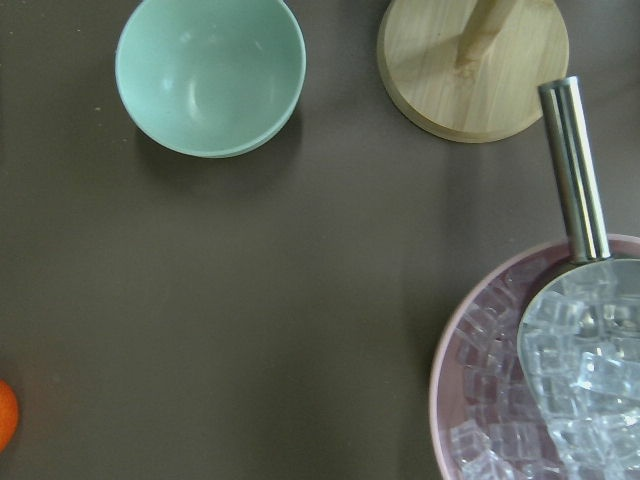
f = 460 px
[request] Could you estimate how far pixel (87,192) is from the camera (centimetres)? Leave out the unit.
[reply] 37.8
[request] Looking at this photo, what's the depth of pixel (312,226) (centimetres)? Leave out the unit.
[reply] 36.7
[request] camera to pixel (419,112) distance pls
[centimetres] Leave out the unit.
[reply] 35.9
